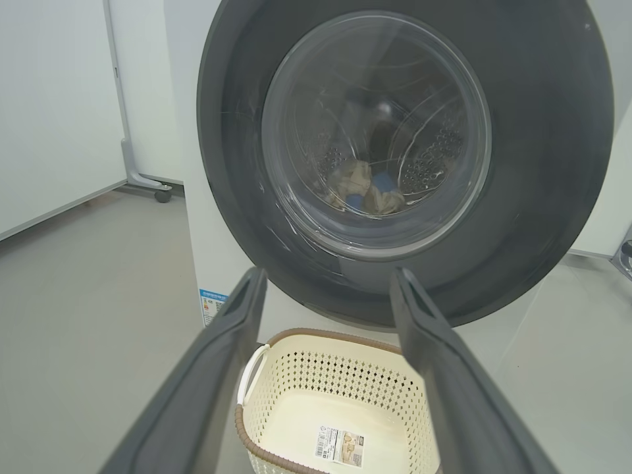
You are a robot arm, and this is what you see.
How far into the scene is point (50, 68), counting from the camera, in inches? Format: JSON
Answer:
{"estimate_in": 35.0}
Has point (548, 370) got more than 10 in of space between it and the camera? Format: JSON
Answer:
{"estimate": true}
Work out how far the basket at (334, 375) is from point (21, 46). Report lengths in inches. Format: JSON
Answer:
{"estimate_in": 43.7}
